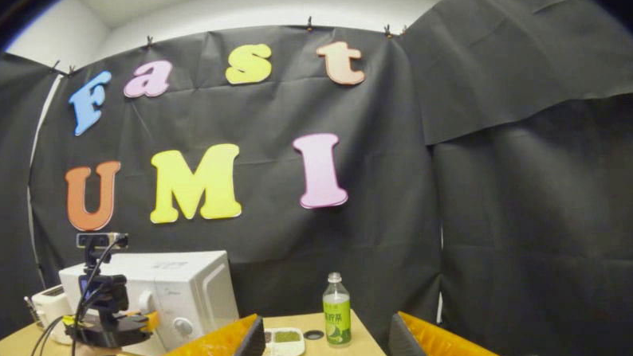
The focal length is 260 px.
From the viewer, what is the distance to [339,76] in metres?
0.982

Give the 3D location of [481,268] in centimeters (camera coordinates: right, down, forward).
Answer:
(54.2, 31.0, 65.3)

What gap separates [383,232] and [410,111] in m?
0.567

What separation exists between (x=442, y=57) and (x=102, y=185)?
1469 mm

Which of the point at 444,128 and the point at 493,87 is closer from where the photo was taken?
the point at 493,87

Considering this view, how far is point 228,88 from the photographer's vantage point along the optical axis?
0.932m

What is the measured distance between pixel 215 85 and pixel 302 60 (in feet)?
1.241

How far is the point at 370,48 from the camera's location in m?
1.039

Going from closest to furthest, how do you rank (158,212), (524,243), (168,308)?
(168,308)
(524,243)
(158,212)

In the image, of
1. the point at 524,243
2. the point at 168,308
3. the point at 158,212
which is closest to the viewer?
the point at 168,308

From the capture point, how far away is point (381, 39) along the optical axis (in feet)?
3.477

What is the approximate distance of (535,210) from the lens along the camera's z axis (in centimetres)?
49.8

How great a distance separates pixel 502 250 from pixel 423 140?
22.04 inches

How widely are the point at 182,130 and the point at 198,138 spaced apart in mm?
84

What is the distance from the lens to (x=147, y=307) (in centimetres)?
35.6

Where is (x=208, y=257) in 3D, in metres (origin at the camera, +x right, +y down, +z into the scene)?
(-0.284, 0.226, 0.590)

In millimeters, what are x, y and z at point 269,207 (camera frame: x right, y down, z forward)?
(-159, 112, 854)

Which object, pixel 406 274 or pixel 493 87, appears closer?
pixel 493 87

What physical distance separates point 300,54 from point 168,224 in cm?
94.8

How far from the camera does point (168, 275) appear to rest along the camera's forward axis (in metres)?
0.408

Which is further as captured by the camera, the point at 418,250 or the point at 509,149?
the point at 418,250

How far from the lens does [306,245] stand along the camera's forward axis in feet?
2.749

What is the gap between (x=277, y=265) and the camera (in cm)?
81.0
